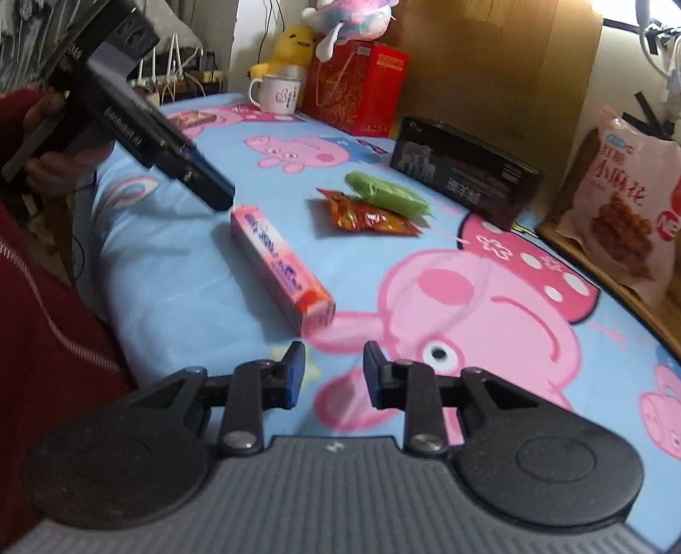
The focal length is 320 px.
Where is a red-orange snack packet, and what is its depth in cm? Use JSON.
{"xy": [351, 214], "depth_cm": 27.4}
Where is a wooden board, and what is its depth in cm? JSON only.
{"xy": [500, 70], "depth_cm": 42.2}
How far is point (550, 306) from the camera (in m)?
0.241
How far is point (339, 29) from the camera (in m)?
0.495
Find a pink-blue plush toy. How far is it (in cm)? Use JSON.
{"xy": [341, 20], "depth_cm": 47.9}
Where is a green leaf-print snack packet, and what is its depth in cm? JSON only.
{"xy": [386, 195], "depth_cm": 29.0}
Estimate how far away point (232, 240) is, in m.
0.243
